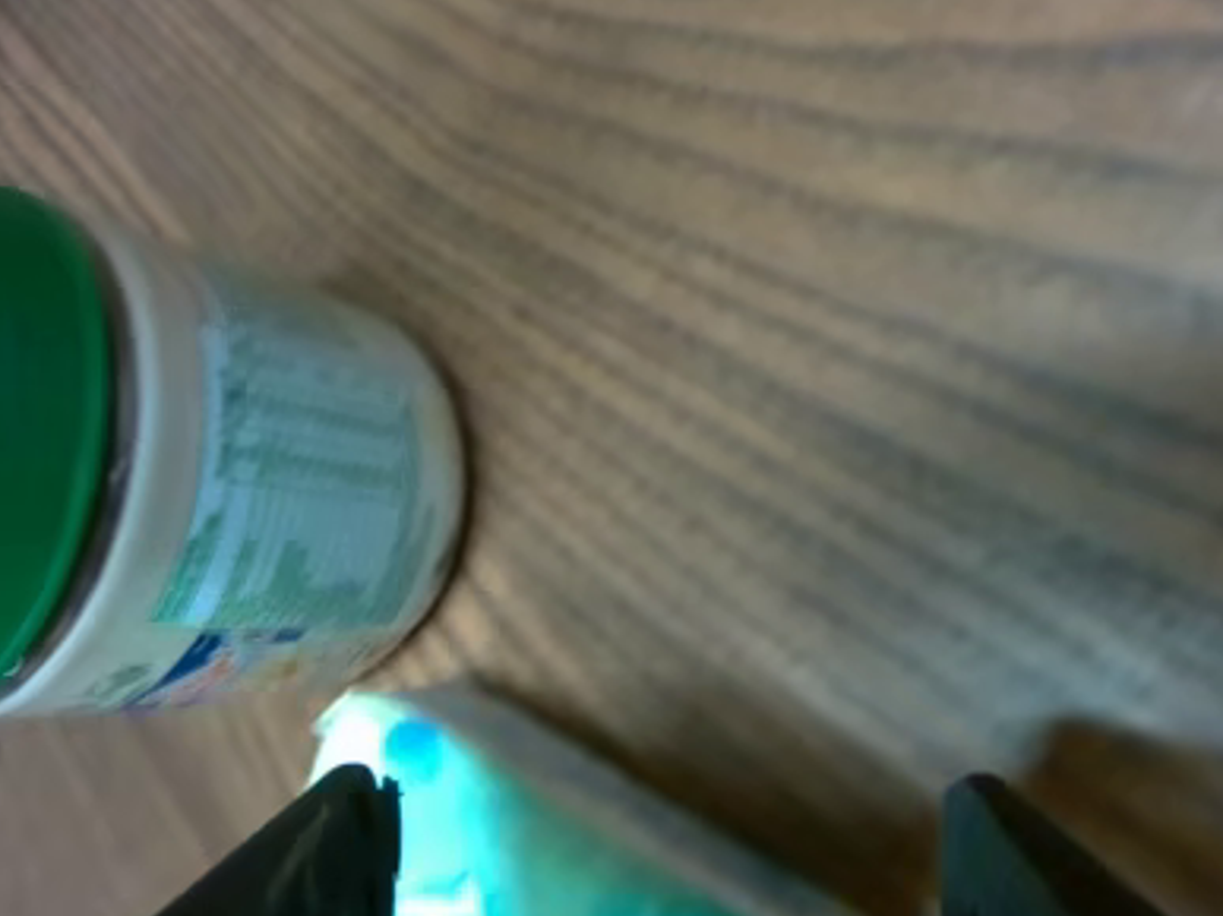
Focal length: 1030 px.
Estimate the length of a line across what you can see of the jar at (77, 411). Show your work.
Real size ≈ 5.8 cm
Edges: (77, 219), (77, 709)
Size in the image = 709 − 219 = 490 px
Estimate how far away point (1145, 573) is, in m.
0.12
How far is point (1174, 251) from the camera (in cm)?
12.0
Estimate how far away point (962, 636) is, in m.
0.12
